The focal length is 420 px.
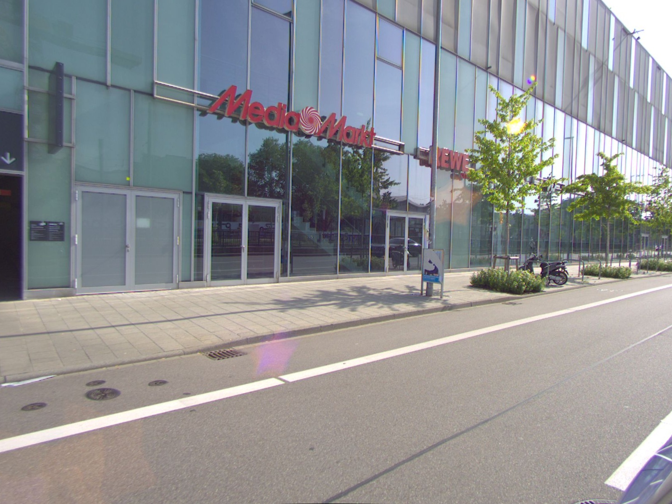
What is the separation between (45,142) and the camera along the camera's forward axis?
339 inches

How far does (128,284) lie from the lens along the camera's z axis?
985 cm

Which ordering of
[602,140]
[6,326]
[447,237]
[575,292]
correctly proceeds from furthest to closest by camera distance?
[602,140]
[447,237]
[575,292]
[6,326]

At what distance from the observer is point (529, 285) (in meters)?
13.6

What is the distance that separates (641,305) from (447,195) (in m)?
8.66

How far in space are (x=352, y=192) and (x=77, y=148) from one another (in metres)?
12.9

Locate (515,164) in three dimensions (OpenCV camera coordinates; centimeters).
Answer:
(588, -277, 1369)

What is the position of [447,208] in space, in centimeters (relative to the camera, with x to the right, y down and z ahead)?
(483, -180, 1811)

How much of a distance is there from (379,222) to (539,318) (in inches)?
1484

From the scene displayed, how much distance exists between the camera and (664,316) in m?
9.06

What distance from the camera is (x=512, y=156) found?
13872mm

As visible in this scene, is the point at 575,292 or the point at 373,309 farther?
the point at 575,292

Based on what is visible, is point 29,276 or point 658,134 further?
point 658,134

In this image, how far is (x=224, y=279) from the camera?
13.2 metres

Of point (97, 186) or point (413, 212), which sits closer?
point (97, 186)

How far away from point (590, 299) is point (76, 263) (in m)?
13.2

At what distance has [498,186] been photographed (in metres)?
13.7

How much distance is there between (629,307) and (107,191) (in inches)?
500

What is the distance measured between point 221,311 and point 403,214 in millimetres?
9588

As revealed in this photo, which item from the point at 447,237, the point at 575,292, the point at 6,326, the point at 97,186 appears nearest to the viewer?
the point at 6,326

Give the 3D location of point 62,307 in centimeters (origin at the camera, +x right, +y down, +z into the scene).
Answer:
(-530, 103, 804)

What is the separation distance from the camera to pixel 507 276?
1398cm

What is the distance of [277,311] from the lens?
8.38 meters
